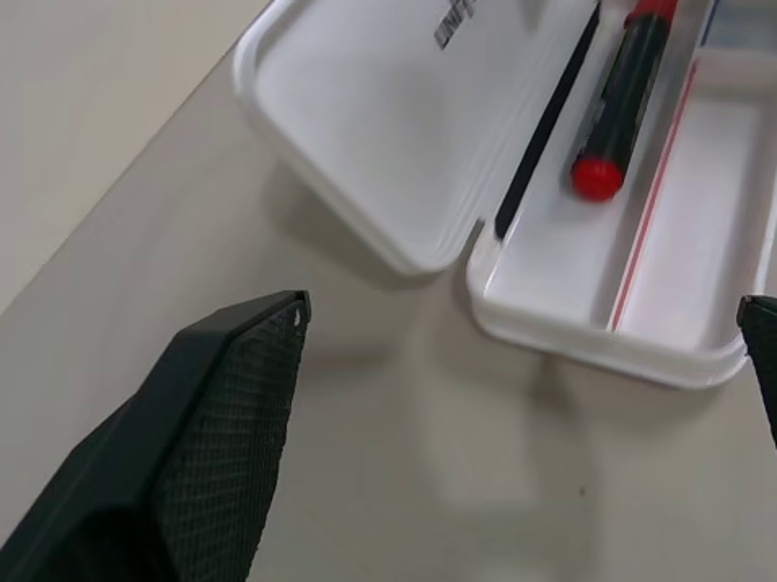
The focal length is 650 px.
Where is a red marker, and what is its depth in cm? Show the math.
Position in the image: (621, 90)
Opposite edges: (605, 83), (648, 98)
Span in the image = sqrt((648 - 605)**2 + (98 - 83)**2) = 46 px
Actual span ~ 1.8 cm
Depth = focal length * actual span / span in the image = 650 * 1.8 / 46 = 25.4 cm
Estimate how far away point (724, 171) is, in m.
0.240
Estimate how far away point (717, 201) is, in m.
0.233
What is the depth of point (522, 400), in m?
0.208
